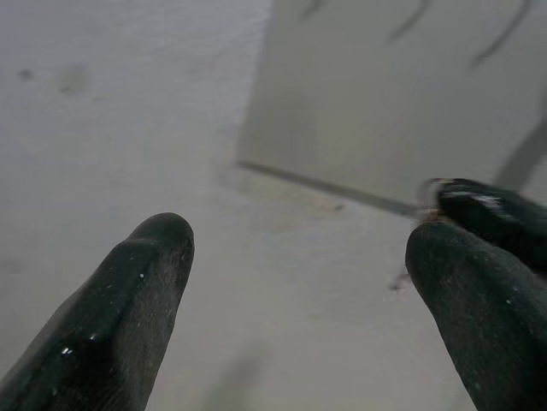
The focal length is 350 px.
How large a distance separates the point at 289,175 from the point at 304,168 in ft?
0.046

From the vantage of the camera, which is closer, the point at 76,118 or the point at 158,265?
the point at 158,265

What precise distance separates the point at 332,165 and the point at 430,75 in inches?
3.73

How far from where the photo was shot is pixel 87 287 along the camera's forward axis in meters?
0.064

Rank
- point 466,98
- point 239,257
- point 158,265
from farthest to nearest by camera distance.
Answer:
point 239,257
point 466,98
point 158,265

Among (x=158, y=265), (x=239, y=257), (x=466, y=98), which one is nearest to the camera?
(x=158, y=265)

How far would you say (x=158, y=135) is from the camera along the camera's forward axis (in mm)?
279

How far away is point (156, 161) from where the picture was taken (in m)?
0.285

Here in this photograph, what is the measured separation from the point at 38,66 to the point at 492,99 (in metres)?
0.345

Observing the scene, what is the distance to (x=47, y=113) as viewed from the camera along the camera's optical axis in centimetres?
27.8

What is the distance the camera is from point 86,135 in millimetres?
282

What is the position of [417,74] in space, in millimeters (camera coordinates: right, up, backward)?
(100, 94, -248)

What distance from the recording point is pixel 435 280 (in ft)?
0.288

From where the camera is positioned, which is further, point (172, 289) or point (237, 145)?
point (237, 145)

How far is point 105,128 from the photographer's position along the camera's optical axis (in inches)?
11.00

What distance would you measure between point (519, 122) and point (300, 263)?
0.659 feet

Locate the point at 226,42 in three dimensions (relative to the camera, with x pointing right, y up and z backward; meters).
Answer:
(-0.038, 0.119, -0.253)

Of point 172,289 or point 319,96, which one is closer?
point 172,289

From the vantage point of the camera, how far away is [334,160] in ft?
0.897

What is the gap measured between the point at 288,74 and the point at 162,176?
0.131 m

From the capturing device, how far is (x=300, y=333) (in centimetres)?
33.1

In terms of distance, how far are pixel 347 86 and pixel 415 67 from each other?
0.049m

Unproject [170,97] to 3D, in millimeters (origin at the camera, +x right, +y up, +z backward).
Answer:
(-84, 83, -268)
